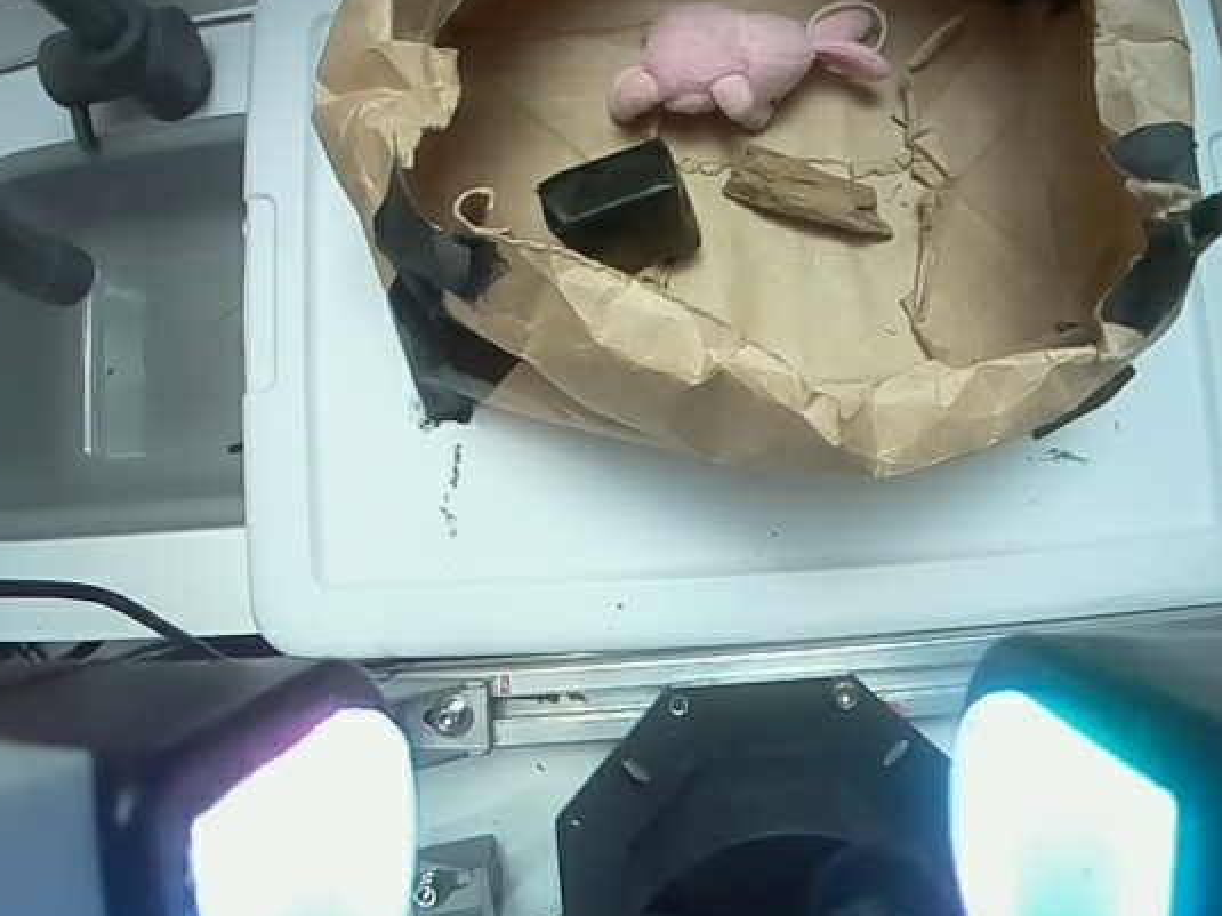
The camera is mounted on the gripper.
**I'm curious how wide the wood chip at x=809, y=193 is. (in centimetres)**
2.5 centimetres

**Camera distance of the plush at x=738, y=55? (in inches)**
10.7 inches

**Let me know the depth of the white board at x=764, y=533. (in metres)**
0.292 metres

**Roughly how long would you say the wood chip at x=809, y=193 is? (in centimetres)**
6.3 centimetres

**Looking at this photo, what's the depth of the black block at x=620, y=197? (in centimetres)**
25.5 centimetres

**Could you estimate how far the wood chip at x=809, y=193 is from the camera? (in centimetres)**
30.0 centimetres

